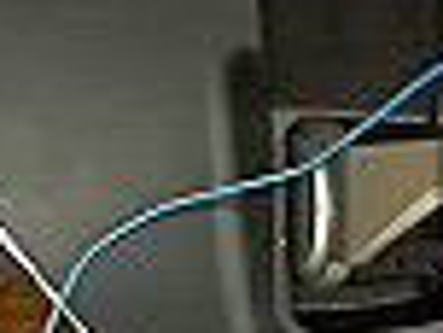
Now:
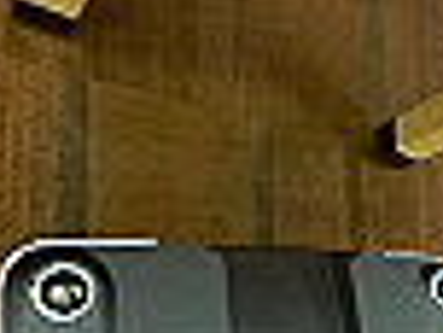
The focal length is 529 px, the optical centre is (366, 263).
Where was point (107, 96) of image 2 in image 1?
out of view
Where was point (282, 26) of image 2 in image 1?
out of view
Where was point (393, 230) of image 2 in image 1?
out of view
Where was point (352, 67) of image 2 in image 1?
out of view
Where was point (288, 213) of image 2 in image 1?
out of view
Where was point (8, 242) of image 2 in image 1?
out of view
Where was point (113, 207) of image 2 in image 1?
out of view
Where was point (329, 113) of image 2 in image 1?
out of view
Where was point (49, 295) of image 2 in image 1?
out of view
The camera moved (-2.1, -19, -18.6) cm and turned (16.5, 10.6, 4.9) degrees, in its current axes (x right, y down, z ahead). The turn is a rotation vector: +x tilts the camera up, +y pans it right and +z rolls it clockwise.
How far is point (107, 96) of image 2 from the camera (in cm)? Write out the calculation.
Same point in image 1: out of view, so can't triangulate
Depth ≈ 84.0 cm
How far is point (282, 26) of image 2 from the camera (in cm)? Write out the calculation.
Same point in image 1: out of view, so can't triangulate
Depth ≈ 106.4 cm
